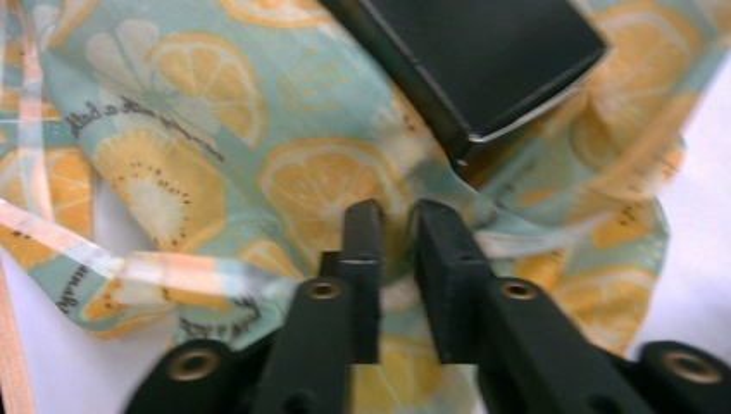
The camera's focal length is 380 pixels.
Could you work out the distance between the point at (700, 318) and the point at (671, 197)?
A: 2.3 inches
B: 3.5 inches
A
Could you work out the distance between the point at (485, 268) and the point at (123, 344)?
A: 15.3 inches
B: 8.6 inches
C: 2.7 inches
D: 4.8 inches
D
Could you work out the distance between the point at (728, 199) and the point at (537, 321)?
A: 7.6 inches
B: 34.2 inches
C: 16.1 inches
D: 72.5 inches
A
